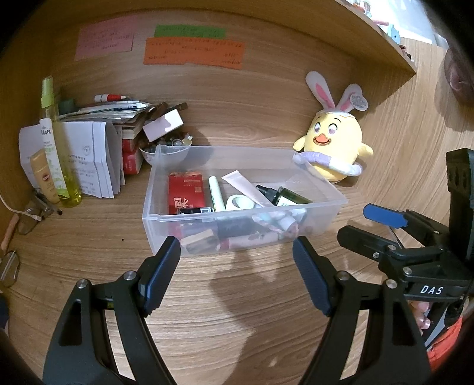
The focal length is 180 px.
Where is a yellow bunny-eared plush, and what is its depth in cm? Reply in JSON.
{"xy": [334, 133], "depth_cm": 34.5}
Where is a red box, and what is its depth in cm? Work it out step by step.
Location: (185, 186)
Endpoints: (168, 194), (203, 191)
Apparent size = √((203 − 168)² + (194 − 191)²) = 35 px
True size ≈ 5.4 cm
Distance from the camera = focal length × true size / apparent size = 180 × 5.4 / 35 = 27.8 cm
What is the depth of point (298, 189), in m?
0.336
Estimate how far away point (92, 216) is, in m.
0.215
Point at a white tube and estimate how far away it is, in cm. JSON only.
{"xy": [216, 195], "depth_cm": 27.9}
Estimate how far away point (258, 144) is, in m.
0.456
